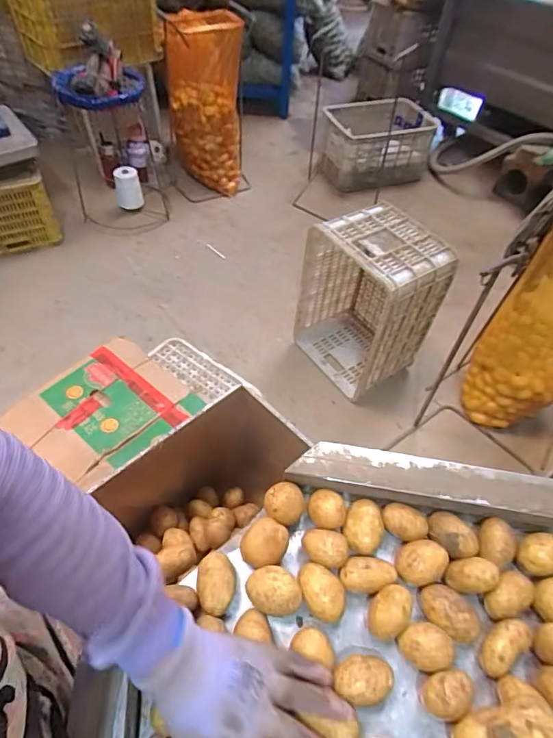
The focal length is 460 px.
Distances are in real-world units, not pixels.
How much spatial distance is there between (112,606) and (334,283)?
1.517 meters

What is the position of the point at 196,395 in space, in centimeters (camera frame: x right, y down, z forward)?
(-19.1, 6.3, 108.9)

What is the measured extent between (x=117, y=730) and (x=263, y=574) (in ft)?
0.587

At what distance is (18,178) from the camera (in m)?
1.878

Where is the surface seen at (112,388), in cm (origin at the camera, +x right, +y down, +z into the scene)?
(-39.9, 4.7, 111.5)

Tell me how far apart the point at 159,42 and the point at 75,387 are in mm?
1932

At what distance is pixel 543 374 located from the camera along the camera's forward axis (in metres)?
1.550

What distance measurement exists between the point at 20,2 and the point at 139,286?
1.274 m

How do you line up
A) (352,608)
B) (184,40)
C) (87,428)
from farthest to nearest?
(184,40) → (87,428) → (352,608)

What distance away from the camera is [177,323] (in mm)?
1840

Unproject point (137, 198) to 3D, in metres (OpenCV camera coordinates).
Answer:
(-0.701, -0.856, 2.309)

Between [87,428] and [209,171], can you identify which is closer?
[87,428]

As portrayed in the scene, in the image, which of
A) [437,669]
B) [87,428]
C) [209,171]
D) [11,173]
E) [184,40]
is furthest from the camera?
[209,171]

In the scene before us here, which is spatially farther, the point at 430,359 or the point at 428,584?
the point at 430,359

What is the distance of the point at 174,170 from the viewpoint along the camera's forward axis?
2523 mm

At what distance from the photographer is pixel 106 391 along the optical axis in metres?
1.110

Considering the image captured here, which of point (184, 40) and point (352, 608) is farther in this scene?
point (184, 40)

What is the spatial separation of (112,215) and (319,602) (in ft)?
7.502

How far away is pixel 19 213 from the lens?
6.462 ft

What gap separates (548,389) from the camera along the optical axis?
1.495m

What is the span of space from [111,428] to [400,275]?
2.846 ft

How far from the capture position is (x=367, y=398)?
1.696m

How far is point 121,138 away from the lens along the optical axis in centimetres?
247.6
